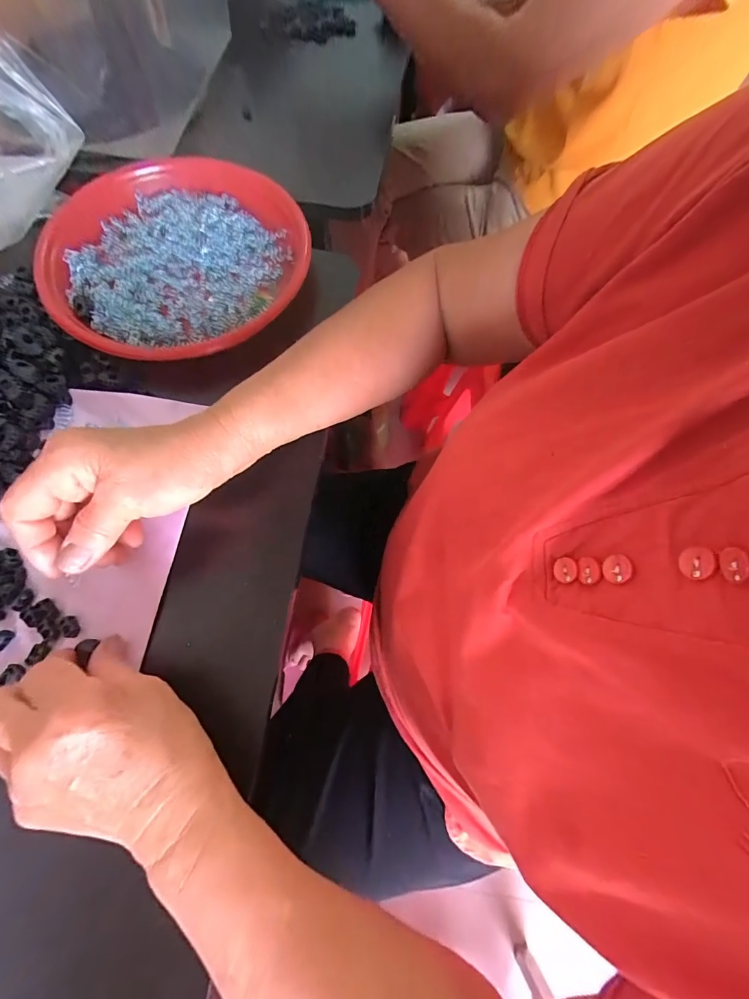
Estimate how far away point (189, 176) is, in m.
0.357
